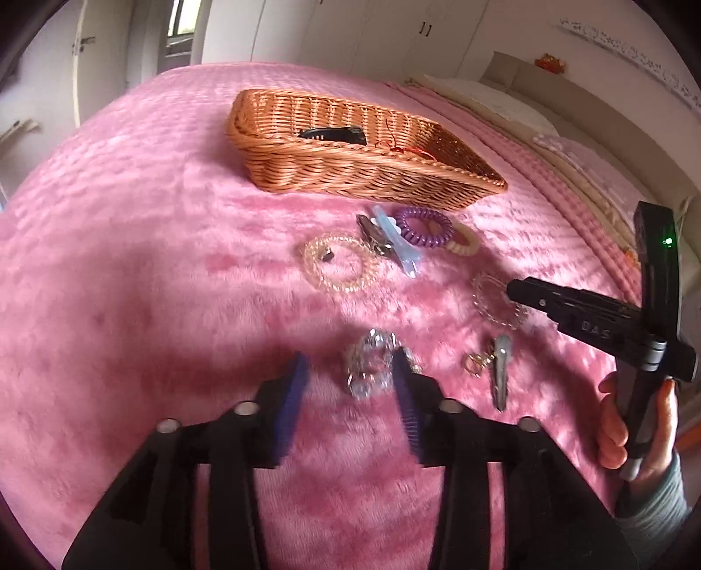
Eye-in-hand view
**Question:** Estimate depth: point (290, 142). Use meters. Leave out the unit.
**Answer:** 0.158

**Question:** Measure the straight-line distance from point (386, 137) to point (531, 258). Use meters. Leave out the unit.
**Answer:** 0.256

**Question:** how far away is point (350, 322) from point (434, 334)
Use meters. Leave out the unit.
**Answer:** 0.056

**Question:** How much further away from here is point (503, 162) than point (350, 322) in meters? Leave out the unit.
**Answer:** 0.474

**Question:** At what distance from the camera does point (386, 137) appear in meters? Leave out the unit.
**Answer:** 0.337

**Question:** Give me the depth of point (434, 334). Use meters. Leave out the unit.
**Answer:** 0.165

